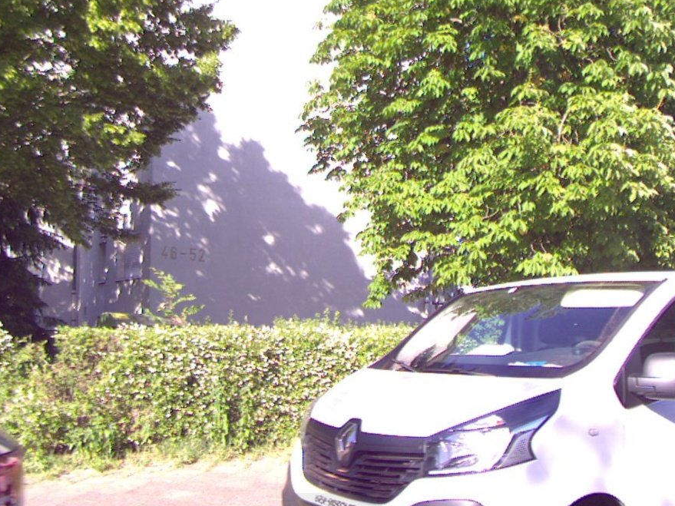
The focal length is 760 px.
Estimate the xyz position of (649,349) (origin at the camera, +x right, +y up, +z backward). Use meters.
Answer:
(1.58, -0.48, -3.91)

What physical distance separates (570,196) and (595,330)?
6.51 metres

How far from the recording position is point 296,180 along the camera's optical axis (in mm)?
20599

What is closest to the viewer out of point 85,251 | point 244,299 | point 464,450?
point 464,450

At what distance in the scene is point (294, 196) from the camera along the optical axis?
20545 mm

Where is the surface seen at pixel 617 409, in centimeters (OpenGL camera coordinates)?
(143, -78, -391)

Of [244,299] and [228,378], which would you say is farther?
[244,299]

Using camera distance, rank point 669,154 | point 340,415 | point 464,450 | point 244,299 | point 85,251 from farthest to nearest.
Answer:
point 85,251 > point 244,299 > point 669,154 > point 340,415 > point 464,450

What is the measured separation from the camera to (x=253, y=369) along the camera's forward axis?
826cm

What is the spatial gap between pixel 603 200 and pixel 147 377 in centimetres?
578

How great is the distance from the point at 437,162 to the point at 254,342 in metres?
5.57

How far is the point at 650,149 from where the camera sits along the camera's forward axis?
9.18m

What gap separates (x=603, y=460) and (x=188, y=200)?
52.3 ft

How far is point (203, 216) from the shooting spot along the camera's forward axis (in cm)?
1892

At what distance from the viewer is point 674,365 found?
386 centimetres

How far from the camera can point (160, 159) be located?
1838 centimetres

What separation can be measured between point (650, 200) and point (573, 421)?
7899 mm

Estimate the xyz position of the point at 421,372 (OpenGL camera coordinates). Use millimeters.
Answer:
(460, -640, -4196)

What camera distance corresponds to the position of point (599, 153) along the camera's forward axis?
902 centimetres

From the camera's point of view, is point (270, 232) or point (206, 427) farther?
point (270, 232)

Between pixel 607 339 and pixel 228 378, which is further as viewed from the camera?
pixel 228 378

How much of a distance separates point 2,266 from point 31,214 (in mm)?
2081

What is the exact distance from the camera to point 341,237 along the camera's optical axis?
21.3 metres
